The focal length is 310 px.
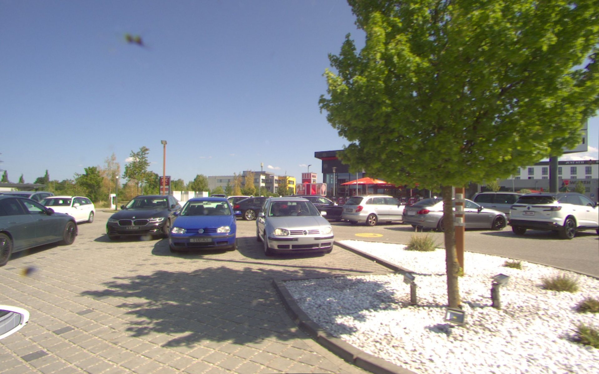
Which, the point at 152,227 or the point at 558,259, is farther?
the point at 152,227

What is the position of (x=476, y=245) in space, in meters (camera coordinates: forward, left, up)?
(9.46, -5.47, -1.56)

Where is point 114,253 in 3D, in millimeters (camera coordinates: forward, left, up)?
(7883, 4787, -1507)

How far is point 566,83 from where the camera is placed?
2.41m

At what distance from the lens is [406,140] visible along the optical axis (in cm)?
318

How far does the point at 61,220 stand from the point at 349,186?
31306mm

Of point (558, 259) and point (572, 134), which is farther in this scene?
point (558, 259)

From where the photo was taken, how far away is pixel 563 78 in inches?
98.4

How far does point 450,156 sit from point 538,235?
12.6 metres

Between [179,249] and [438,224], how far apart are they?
9897mm

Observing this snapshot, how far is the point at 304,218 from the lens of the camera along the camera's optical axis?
7747 millimetres

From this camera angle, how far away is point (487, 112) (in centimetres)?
333

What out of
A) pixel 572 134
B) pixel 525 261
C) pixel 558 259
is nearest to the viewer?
pixel 572 134

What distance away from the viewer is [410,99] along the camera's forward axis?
2.78m

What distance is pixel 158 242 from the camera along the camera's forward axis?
9.83 metres

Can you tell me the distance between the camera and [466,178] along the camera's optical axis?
3.11 metres

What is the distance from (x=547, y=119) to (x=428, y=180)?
1.12 meters

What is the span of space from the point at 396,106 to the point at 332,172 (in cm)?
3589

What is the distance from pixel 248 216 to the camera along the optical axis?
18.2 m

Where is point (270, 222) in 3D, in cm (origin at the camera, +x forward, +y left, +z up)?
(773, 75, -71)

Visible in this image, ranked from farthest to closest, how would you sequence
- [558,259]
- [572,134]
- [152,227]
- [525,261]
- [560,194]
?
[560,194]
[152,227]
[558,259]
[525,261]
[572,134]

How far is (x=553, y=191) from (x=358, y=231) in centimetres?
5857

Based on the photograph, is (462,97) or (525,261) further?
(525,261)
